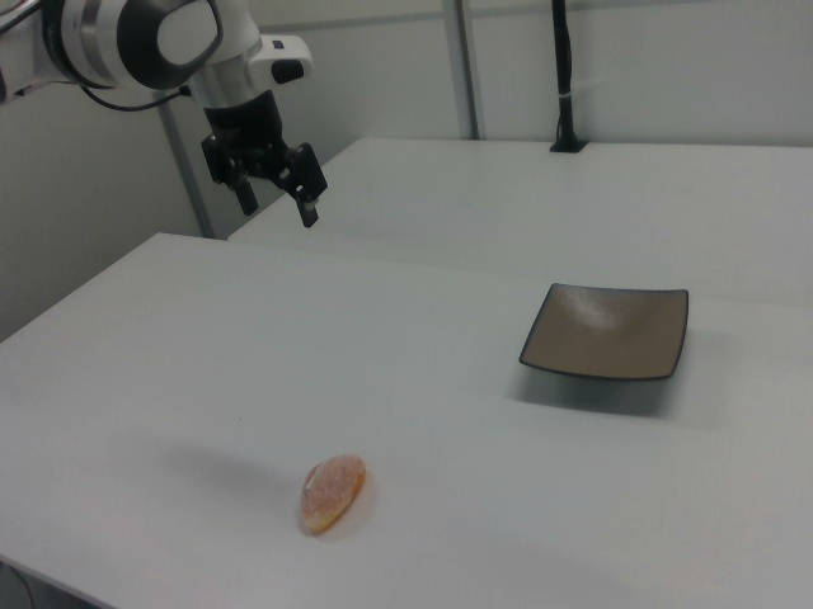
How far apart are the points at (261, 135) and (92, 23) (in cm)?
20.6
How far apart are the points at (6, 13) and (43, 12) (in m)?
0.035
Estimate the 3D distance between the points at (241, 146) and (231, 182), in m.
0.096
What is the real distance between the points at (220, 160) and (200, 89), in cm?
13.6
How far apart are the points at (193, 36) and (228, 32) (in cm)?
6.4
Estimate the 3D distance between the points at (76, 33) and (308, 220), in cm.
31.5
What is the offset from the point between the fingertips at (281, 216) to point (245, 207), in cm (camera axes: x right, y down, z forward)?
-4.4, -1.2, 0.7
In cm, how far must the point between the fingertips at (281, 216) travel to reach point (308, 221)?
5.1
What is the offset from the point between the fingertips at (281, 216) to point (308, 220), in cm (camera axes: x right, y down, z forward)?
3.7, 0.8, -3.4
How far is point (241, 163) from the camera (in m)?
0.866
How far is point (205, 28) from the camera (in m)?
0.696
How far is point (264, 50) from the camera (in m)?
0.783
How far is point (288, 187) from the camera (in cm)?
86.6
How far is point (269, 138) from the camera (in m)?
0.831
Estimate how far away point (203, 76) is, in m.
0.765
